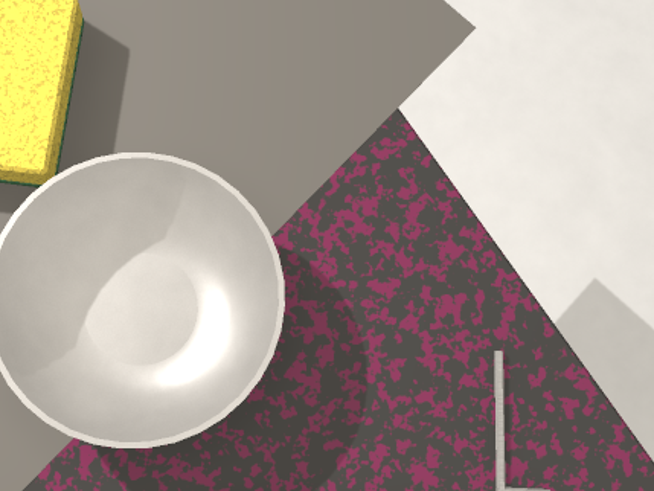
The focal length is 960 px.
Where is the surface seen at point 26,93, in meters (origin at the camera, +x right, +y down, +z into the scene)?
(-0.160, -0.081, 0.502)

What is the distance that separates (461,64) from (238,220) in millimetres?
891

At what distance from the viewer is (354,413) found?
51.2 cm

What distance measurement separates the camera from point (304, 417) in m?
0.509

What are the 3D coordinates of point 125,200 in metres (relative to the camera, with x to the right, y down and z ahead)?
(-0.107, -0.024, 0.506)

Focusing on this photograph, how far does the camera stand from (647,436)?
1.237 m

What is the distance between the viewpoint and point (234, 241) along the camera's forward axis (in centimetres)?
50.4

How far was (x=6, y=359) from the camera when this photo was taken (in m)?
0.460

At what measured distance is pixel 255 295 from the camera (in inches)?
19.56

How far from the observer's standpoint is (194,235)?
51.4 centimetres

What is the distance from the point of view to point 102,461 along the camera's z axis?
1.613 ft

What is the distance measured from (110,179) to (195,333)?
93 millimetres
